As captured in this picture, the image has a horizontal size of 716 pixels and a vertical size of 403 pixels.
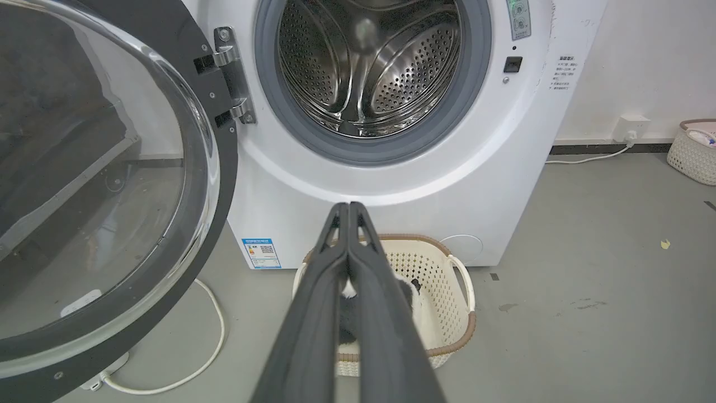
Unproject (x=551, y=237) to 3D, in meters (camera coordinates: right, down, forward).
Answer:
(0.550, 0.118, 0.757)

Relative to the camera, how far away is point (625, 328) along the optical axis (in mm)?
553

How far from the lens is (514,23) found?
1.172ft

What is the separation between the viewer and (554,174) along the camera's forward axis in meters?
0.979

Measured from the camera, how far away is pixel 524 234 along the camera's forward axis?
76.9cm

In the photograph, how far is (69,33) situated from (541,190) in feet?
3.678

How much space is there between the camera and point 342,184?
0.530m

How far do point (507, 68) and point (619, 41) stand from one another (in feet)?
2.630

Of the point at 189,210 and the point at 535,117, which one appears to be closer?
the point at 189,210

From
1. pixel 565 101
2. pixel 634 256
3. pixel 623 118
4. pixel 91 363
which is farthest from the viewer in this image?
pixel 623 118

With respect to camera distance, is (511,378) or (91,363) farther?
(511,378)

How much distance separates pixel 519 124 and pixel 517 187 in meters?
0.132

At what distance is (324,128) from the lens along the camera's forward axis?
0.480 metres

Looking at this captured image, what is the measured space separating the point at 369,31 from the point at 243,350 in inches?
25.06

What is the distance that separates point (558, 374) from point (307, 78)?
70.2 cm

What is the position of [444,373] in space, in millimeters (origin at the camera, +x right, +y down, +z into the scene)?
(167, 337, 511)

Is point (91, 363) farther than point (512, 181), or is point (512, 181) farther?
point (512, 181)

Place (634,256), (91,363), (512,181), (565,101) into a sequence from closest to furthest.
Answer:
(91,363)
(565,101)
(512,181)
(634,256)

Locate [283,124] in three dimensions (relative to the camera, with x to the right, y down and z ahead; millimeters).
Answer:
(-123, -120, 458)

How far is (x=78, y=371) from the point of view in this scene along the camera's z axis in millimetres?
283

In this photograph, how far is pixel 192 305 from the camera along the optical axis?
64.4 centimetres

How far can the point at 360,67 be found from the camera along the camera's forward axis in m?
0.420

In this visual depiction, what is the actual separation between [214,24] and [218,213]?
0.269 m
